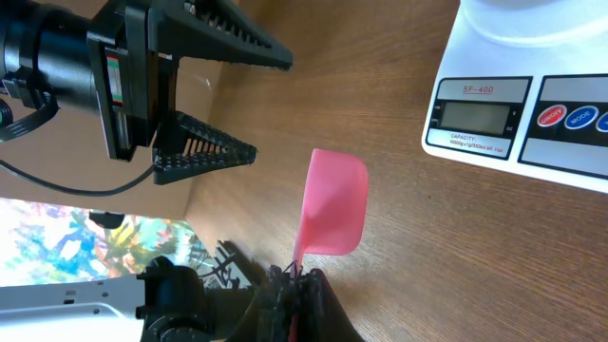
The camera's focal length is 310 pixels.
From the spot at (31, 291) to the pink spoon located at (332, 204) it is 34 cm.
Going straight from the spot at (322, 210) to the spot at (138, 249) covers 259 cm.
The distance between the camera and the spot at (31, 291) comes out to 29 cm.
The segment joining the spot at (516, 34) and the spot at (348, 268) has a length of 25 cm.
Comparing how far the pink spoon located at (332, 204) and the spot at (516, 34) are from the camera, the farther is the spot at (516, 34).
Of the spot at (348, 268) and the spot at (138, 249), the more distant from the viewpoint is the spot at (138, 249).
In this photo, of the spot at (322, 210) and the spot at (175, 119), the one closer to the camera is the spot at (322, 210).
Relative to the camera, the spot at (34, 142) sits at a depth of 70 cm.
